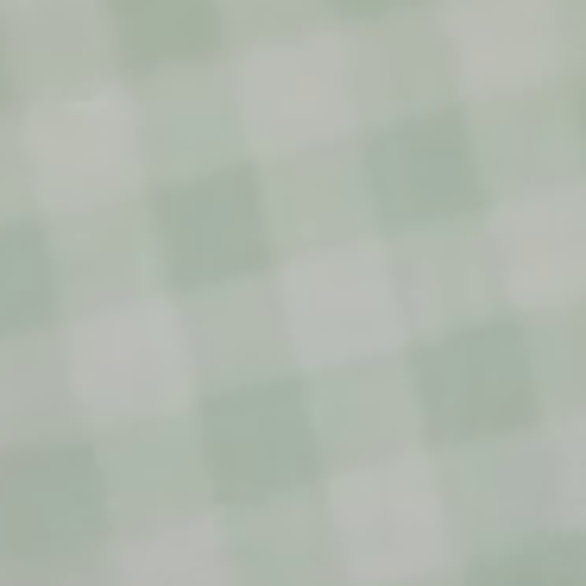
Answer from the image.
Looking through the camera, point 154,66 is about 552 mm away.
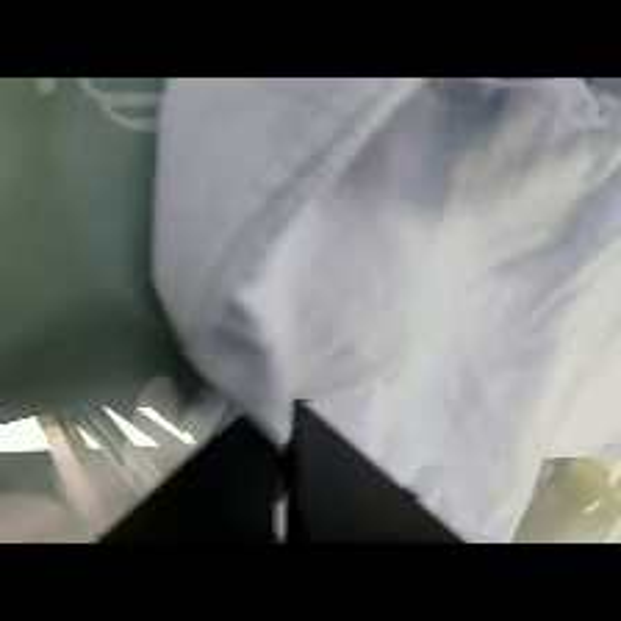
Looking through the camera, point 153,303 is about 151 mm away.
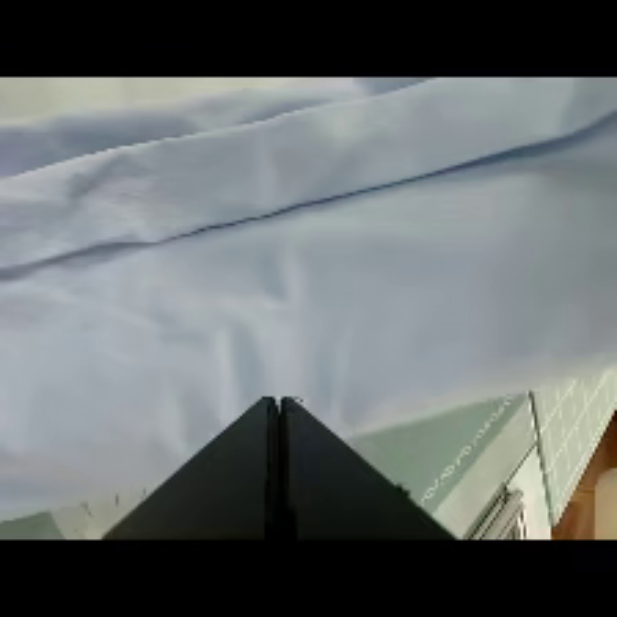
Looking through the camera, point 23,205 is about 281 mm away.
